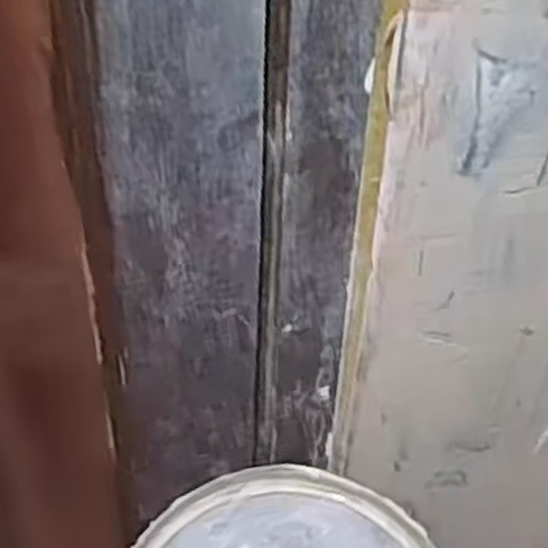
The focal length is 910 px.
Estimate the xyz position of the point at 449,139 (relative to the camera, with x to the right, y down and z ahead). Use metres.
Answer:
(0.069, -0.052, 0.361)

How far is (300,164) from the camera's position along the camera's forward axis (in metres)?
0.372

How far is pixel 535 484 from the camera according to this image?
1.613ft

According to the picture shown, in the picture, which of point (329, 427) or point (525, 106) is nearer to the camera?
point (525, 106)

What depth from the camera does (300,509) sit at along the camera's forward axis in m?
0.416

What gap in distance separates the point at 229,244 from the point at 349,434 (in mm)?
127

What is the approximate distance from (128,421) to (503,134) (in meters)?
0.240

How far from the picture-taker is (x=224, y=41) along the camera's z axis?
13.70 inches

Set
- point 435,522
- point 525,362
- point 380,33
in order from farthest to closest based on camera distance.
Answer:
point 435,522, point 525,362, point 380,33

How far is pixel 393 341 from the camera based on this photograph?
1.385ft

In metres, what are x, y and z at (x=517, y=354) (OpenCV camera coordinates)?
(0.117, 0.039, 0.429)

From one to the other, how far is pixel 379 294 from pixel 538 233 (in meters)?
0.074

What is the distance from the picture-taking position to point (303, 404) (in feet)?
1.482

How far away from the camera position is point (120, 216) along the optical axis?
1.288 ft

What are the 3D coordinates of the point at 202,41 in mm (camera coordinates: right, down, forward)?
(-26, -84, 349)

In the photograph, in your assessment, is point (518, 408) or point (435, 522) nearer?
point (518, 408)

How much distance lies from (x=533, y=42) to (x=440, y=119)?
0.043 meters

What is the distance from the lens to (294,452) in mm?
472

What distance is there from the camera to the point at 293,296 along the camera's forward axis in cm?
41.3

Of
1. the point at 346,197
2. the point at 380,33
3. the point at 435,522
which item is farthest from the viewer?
the point at 435,522

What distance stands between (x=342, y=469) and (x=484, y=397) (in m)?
0.085

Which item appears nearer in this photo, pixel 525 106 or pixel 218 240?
pixel 525 106

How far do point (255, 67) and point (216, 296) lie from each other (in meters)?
0.110
